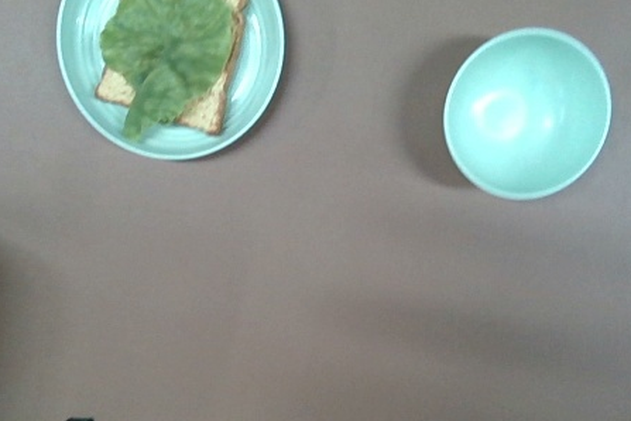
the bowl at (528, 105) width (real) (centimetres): 13.2
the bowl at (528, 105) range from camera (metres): 0.481
